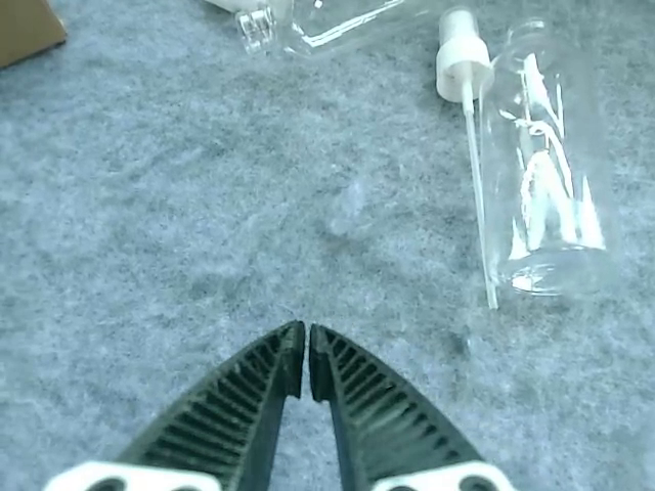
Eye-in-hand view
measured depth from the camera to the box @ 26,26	8 in
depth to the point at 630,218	7 in
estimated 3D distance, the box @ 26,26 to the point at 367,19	6 in
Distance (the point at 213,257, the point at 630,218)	6 in
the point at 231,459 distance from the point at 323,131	6 in
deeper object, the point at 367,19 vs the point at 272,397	The point at 367,19
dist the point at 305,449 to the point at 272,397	2 in
